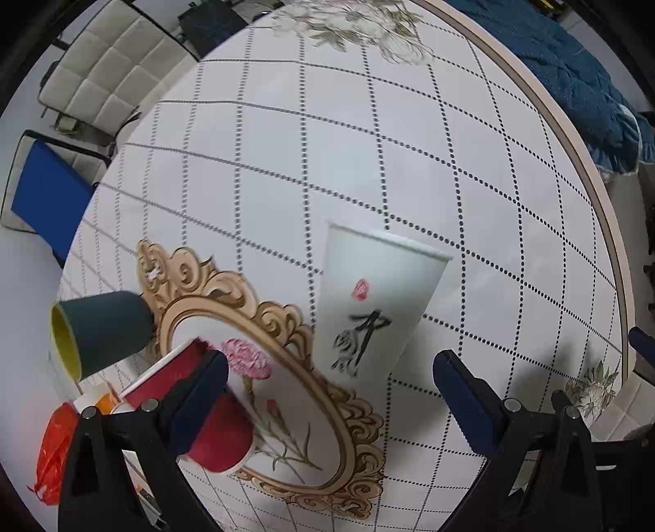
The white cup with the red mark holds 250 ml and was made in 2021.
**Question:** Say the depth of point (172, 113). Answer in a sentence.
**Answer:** It's about 19.3 cm away.

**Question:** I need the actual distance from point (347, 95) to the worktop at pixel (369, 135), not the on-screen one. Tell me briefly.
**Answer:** Looks like 4.5 cm.

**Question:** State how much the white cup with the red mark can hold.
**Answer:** It can hold 250 ml.

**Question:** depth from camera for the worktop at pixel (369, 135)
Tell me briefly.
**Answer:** Depth: 17.3 cm.

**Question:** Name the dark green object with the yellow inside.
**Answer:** A cup

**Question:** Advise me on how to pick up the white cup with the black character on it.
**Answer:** Grip it gently around its sides so that the thin wall isn't crushed.

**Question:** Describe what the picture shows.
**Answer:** A robot gripper reaches over a round table with a patterned cover, where several cups lie near a red plastic bag, with chairs and blue bedding in the background.

